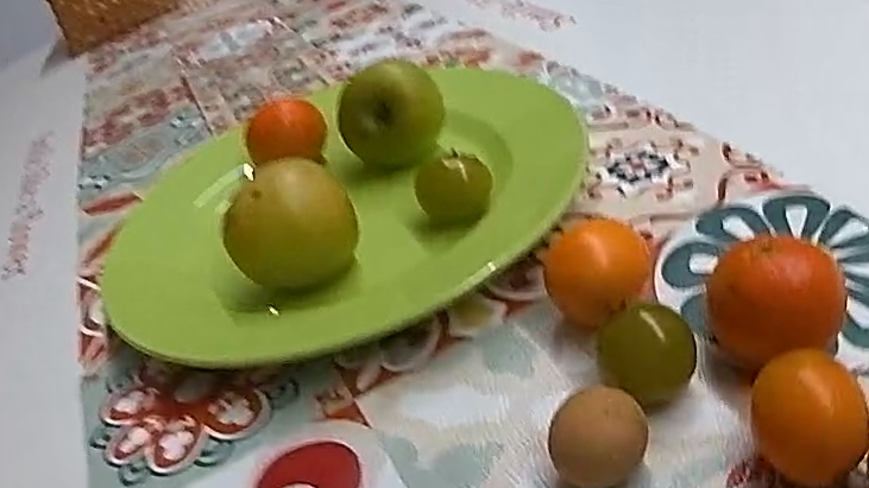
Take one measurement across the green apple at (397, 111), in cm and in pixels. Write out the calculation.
Physical size ≈ 4.8 cm
Endpoints: (343, 136), (440, 93)
Size in pixels = sqrt((440 - 343)^2 + (136 - 93)^2) = 106 px
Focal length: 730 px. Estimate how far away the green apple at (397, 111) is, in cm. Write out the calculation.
Distance = focal length * physical size / size in pixels = 730 * 4.8 / 106 = 33.1 cm
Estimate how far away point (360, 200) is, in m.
0.320
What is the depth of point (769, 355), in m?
0.193
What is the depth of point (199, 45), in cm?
63.6
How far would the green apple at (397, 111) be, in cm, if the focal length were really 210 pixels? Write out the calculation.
Distance = focal length * physical size / size in pixels = 210 * 4.8 / 106 = 9.5 cm
